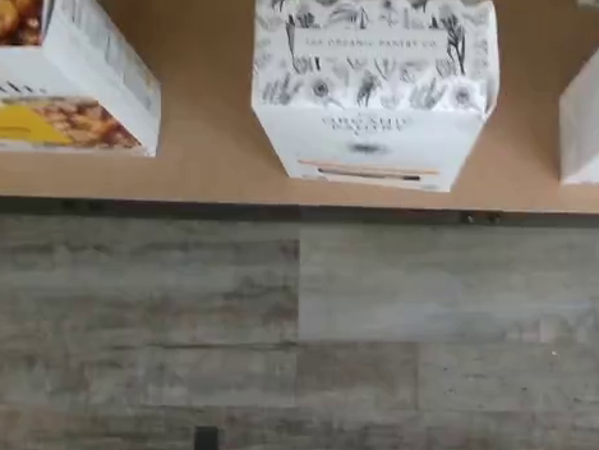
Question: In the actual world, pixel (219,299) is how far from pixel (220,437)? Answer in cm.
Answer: Best guess: 11.0 cm.

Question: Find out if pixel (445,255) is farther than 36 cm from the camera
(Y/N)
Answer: Y

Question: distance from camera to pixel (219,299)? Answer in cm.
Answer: The depth is 63.7 cm.

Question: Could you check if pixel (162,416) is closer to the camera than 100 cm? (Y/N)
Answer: Y

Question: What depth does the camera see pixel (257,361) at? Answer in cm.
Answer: Pixel (257,361) sits about 62.4 cm away.

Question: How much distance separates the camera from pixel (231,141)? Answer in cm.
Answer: That's 58.2 cm.

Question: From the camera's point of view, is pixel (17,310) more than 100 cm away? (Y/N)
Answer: N

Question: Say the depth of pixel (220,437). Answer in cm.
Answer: I'd say 61.7 cm.

